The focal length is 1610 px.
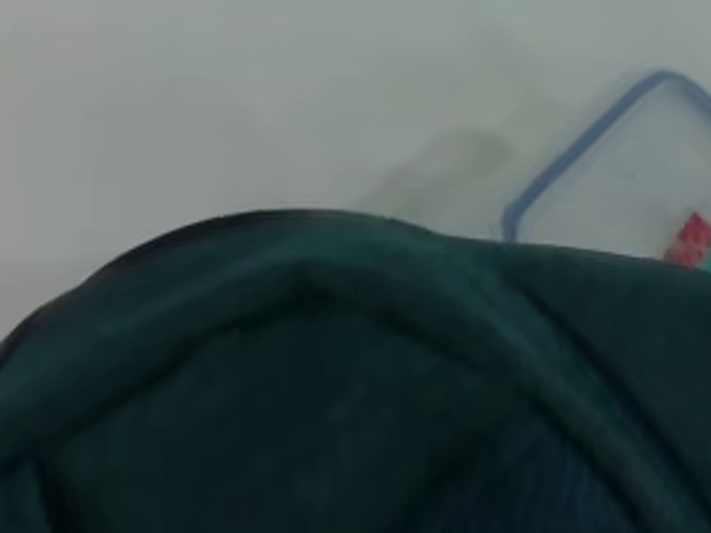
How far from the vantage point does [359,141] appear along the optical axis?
0.474m

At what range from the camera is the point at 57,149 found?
41.1 cm

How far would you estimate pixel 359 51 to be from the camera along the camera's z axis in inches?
19.49

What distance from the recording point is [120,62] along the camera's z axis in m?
0.439

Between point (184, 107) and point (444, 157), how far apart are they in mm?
89

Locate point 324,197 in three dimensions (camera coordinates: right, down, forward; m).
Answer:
(-0.009, -0.019, 0.455)

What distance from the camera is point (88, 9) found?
442 mm

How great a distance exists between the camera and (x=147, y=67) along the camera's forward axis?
0.443m

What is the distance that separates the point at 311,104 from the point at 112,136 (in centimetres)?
7.1

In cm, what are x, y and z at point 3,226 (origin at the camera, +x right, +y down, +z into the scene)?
(-8.5, -1.0, 39.1)

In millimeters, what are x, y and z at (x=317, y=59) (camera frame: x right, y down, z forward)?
(-12, -62, 482)

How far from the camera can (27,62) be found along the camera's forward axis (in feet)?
1.379

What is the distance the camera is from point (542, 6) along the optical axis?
0.561 m

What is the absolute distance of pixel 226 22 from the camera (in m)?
0.470
